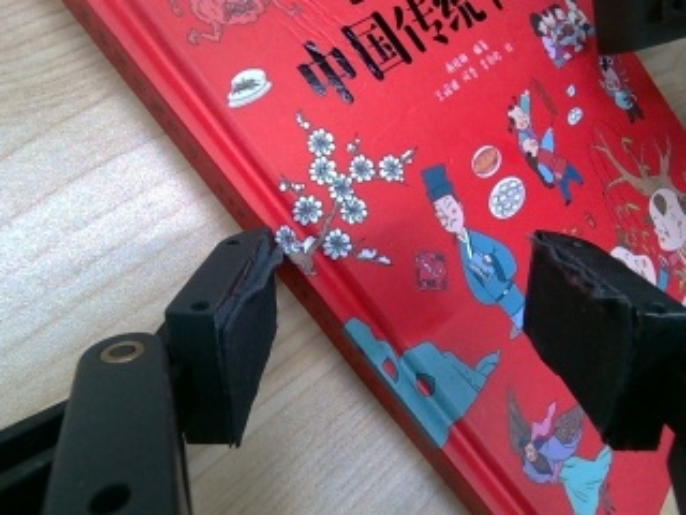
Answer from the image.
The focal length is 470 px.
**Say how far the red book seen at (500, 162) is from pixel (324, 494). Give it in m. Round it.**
0.10 m

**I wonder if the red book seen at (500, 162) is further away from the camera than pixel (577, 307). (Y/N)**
Y

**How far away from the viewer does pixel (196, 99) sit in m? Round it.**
0.09 m

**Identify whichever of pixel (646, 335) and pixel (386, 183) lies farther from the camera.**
pixel (386, 183)

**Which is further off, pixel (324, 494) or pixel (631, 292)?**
pixel (324, 494)

